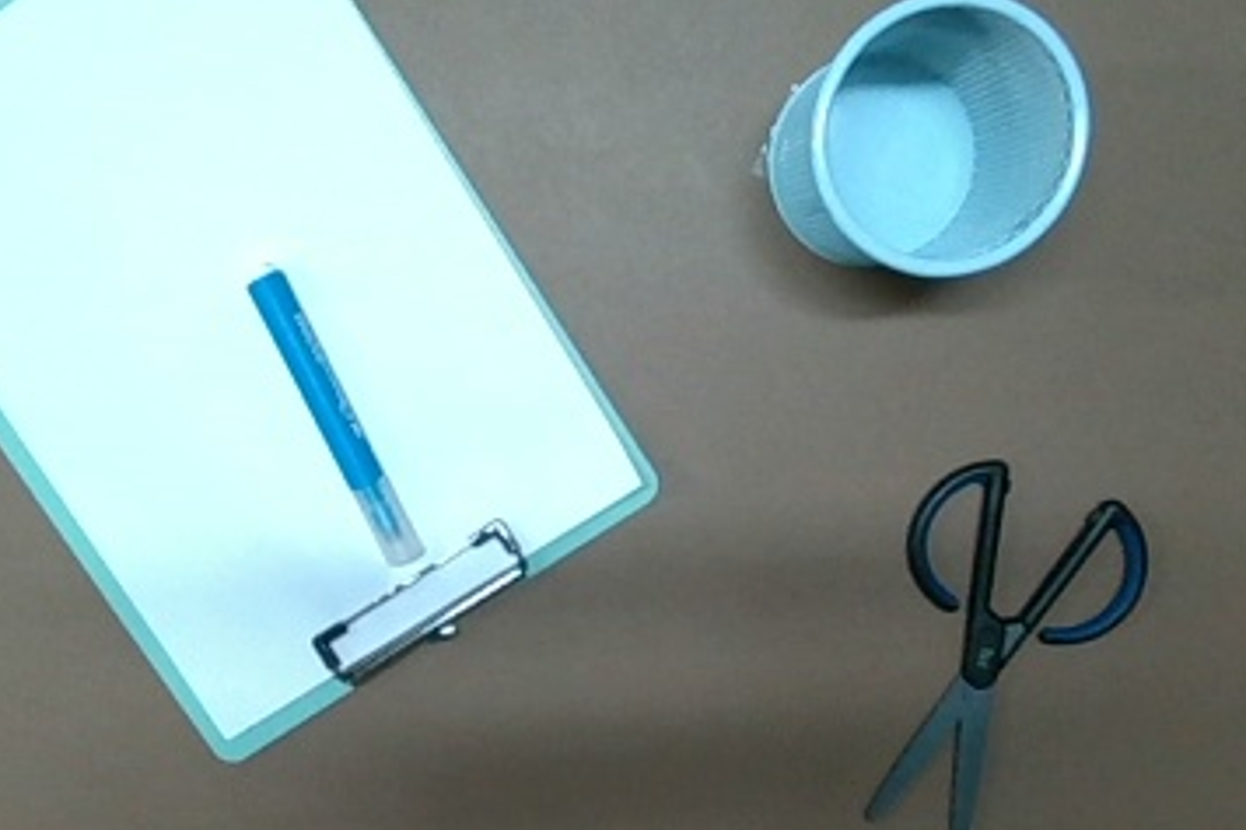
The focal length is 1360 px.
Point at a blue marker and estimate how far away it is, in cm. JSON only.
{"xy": [278, 302], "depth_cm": 53.4}
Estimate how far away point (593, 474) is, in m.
0.553
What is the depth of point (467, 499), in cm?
55.7
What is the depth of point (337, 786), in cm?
58.3
